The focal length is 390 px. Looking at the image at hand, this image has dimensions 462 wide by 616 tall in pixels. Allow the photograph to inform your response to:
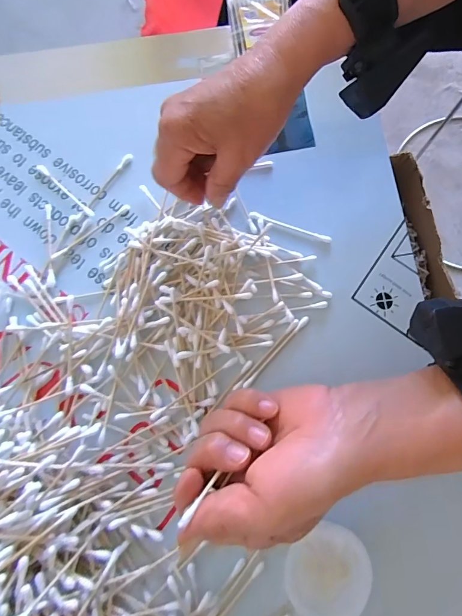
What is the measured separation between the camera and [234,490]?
245 mm

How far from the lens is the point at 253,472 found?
243mm

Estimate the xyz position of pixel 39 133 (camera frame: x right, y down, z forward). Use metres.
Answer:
(-0.176, -0.164, 0.366)

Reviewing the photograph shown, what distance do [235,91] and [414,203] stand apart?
522 millimetres

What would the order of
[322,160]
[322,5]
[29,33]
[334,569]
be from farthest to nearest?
[29,33] → [322,160] → [334,569] → [322,5]

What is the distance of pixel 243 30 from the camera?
330 mm

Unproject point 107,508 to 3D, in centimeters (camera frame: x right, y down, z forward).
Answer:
(-8.0, 13.2, 32.0)

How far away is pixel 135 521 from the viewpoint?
1.058ft

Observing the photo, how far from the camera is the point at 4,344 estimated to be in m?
0.356

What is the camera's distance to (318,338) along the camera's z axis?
0.320 m

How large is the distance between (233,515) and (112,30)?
1212 millimetres

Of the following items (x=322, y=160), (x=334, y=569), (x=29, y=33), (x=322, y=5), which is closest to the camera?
(x=322, y=5)

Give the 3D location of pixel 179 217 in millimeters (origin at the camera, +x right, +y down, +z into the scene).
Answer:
(-42, -80, 335)

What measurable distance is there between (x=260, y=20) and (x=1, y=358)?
0.371 metres

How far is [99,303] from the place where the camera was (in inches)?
13.59

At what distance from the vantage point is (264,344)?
0.322m

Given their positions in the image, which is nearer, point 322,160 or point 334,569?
point 334,569

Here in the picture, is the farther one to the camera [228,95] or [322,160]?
[322,160]

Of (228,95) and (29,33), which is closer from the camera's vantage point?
(228,95)

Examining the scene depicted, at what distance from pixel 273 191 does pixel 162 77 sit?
159mm

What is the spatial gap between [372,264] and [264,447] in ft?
0.539

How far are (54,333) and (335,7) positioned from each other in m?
0.313

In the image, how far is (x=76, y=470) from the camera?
31.8 cm
